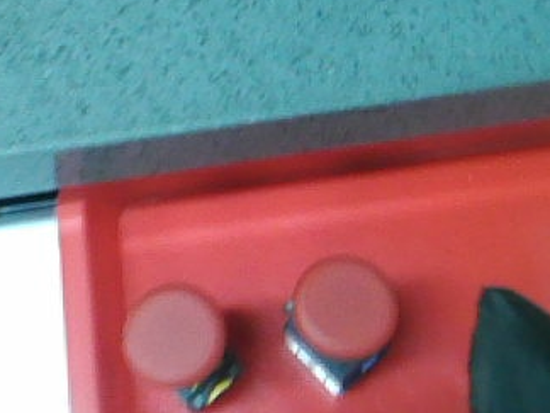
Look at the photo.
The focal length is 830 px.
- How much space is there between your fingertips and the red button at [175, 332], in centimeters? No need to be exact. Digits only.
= 19
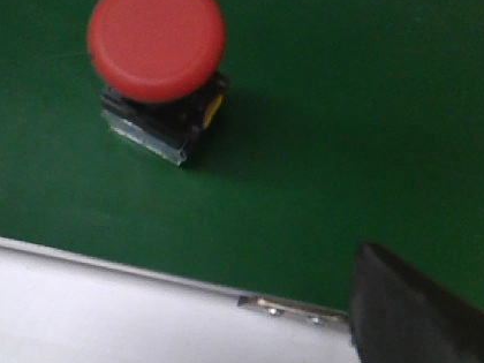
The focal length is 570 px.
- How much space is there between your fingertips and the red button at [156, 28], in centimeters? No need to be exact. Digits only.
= 7
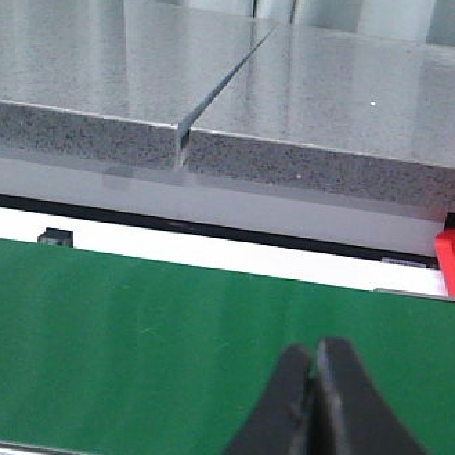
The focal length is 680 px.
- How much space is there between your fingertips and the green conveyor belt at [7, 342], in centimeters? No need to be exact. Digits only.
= 24
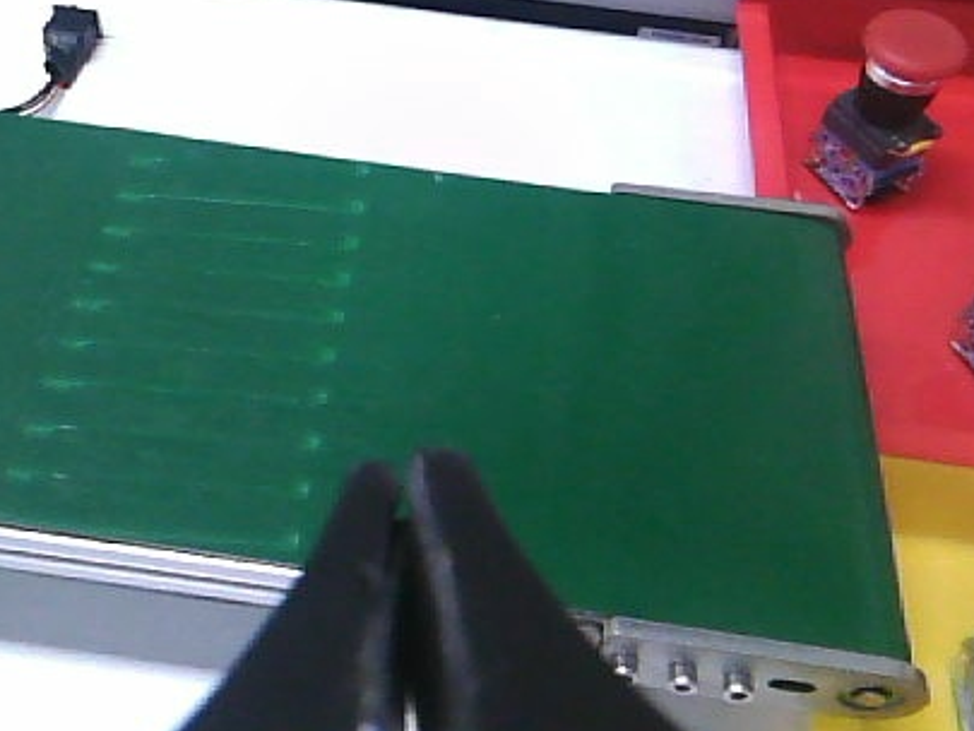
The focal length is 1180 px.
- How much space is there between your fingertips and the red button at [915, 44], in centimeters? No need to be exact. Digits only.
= 39
